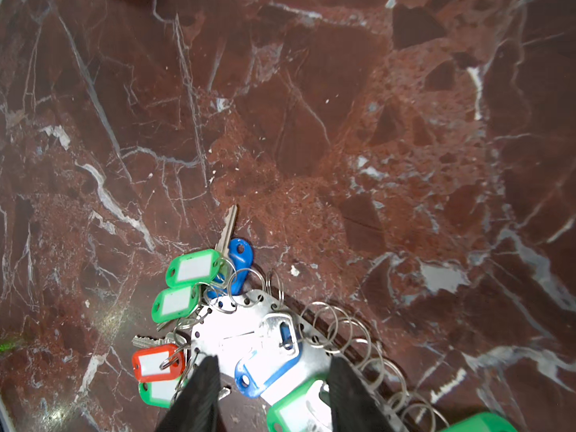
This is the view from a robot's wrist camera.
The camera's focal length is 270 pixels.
the spot at column 462, row 125 to the spot at column 120, row 10 straight line (centimeters): 29.5
camera range to the spot at column 569, row 220 (centimeters): 13.0
distance from camera to the spot at column 166, row 72 (centimeters): 21.3
dist the spot at column 569, row 220 to the spot at column 224, row 268 (centimeters): 17.9
the spot at column 508, row 38 depth (from camera) (centimeters): 14.3
the spot at column 97, row 224 vs the spot at column 462, row 125 nearer: spot at column 462, row 125
measured depth of the spot at column 224, row 268 (centimeters): 17.7
3D distance between the spot at column 97, row 224 and the spot at column 166, row 72 (centimeters): 13.6
